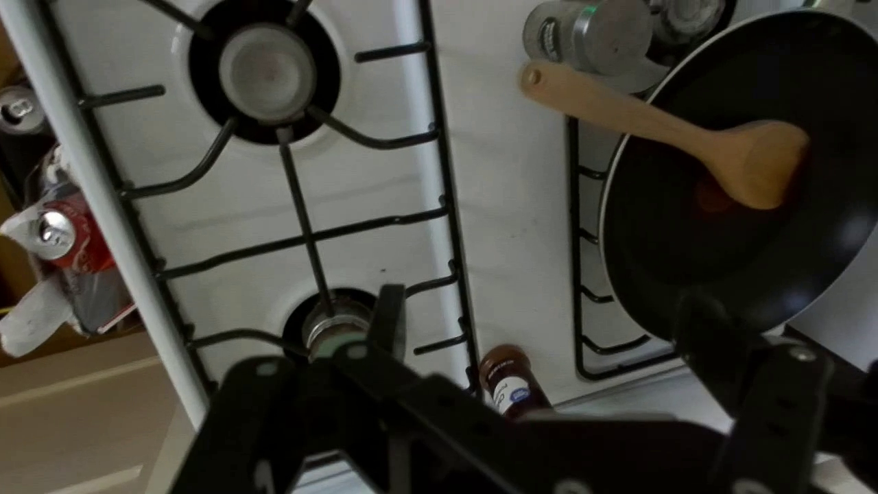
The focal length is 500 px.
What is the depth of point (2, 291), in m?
0.980
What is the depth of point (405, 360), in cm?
47.1
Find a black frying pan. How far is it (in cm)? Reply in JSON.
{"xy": [785, 69], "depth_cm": 37.0}
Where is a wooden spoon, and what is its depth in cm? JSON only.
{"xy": [751, 155], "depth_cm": 37.6}
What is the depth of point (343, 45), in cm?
35.8
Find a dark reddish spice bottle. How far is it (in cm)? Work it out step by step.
Position in the image: (507, 378)
Opposite edges: (490, 393), (531, 373)
Span in the image = sqrt((531 - 490)**2 + (393 - 373)**2) = 46 px
Real span ~ 4.0 cm
Depth = focal length * real span / span in the image = 500 * 4.0 / 46 = 43.5 cm
